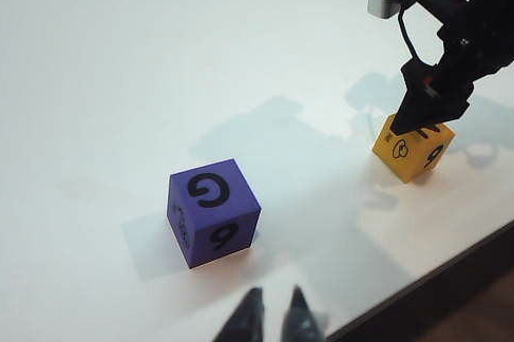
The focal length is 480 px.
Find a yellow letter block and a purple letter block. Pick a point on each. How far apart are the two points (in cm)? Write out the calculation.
Yellow letter block: at (412, 153), depth ≈ 45.6 cm
Purple letter block: at (212, 208), depth ≈ 33.4 cm
Gap in the image plane ≈ 16.4 cm
Depth gap = 45.6 - 33.4 = 12.2 cm
Straight-line distance = √(gap in the image plane² + depth gap²) = √(16.4² + 12.2²) = 20.4 cm
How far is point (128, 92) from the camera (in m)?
0.464
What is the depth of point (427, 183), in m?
0.484
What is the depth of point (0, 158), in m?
0.376
